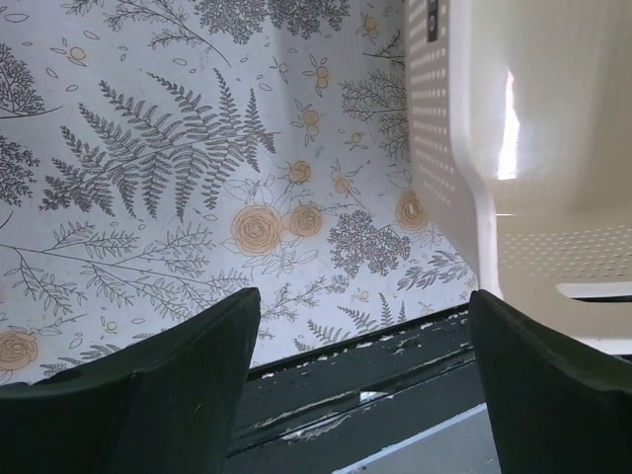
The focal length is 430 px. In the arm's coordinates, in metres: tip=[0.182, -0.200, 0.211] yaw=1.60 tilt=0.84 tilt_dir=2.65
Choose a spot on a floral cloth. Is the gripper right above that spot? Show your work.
Floral cloth: at (182, 162)
Spot straight below the gripper: (238, 227)
Error right in the image ~ -0.037 m
Error up in the image ~ 0.049 m
Image right, in the arm's axes = (cos(yaw), sin(yaw)) = (cos(1.60), sin(1.60)) = (-0.029, 1.000)
Image up, in the arm's axes = (-sin(yaw), cos(yaw)) = (-1.000, -0.029)
Move = error right * image right + error up * image up = -0.037 * (-0.029, 1.000) + 0.049 * (-1.000, -0.029) = (-0.048, -0.038) m
Target = tip + move = (0.182, -0.200) + (-0.048, -0.038) = (0.134, -0.238) m
Length of the move = sqrt((-0.048)**2 + (-0.038)**2) = 0.061 m
Lined up (within 0.02 m)? 0.061 >= 0.02, so no
